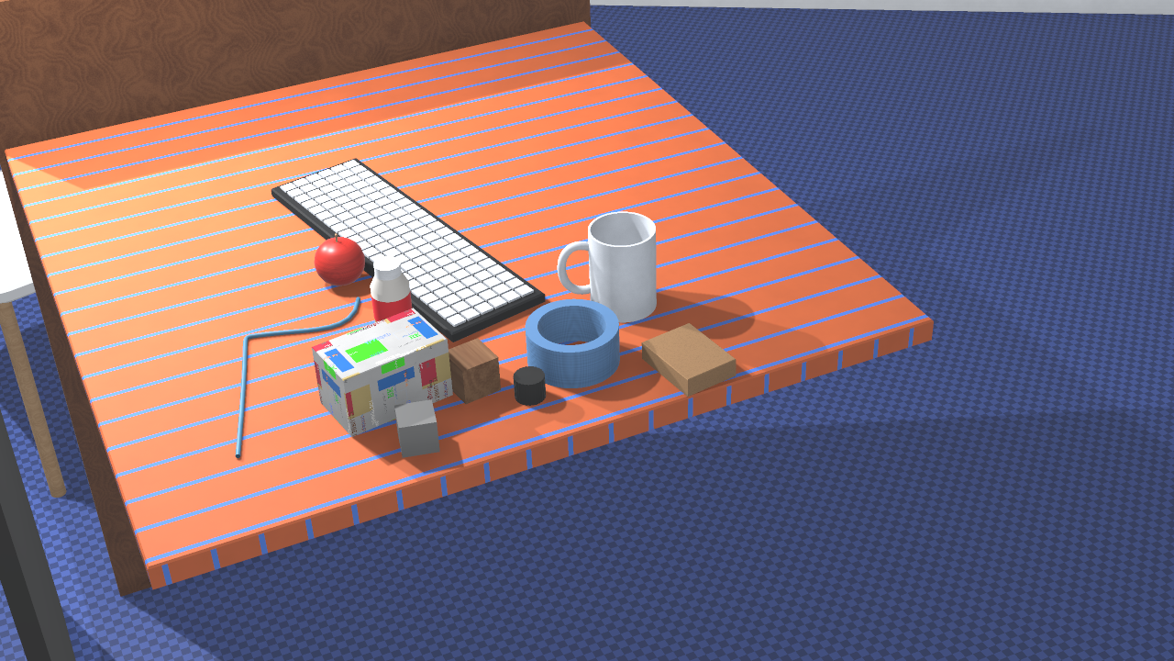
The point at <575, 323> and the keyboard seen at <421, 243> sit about 27 centimeters from each other.
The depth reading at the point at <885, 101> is 412 centimeters.
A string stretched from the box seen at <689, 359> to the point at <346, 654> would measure 112 centimeters.
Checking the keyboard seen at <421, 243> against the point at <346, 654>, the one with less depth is the keyboard seen at <421, 243>.
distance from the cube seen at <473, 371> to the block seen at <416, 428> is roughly 11 centimeters
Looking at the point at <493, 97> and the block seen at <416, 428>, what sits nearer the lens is the block seen at <416, 428>.
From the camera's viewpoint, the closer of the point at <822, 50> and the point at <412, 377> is the point at <412, 377>.
